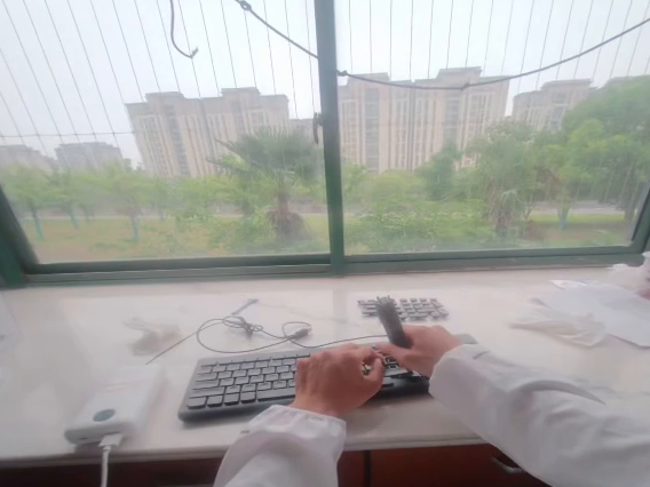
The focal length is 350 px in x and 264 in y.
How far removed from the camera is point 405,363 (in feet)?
1.22

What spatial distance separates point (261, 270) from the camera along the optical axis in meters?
1.14

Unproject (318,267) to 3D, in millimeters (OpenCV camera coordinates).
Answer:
(-18, 98, 1096)

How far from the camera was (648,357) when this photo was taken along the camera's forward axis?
1.485ft

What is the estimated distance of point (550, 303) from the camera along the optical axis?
71.2 cm

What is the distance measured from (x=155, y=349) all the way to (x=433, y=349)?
18.54 inches

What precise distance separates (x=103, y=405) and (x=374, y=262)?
2.729 feet

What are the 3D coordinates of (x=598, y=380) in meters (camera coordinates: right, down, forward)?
(0.359, 0.230, 0.400)

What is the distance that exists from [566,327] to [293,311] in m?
0.54

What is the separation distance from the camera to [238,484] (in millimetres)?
253

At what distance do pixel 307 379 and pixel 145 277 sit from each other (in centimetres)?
97.0

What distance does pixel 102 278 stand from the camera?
1.14 m

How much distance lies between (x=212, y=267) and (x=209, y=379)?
0.79 m

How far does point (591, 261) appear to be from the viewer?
1079 mm

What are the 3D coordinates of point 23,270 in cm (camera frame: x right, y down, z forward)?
(-88.6, 11.1, 110.8)

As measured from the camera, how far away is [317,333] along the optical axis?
0.63 metres

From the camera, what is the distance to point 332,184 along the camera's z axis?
962 mm

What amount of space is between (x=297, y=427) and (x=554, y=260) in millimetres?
1137
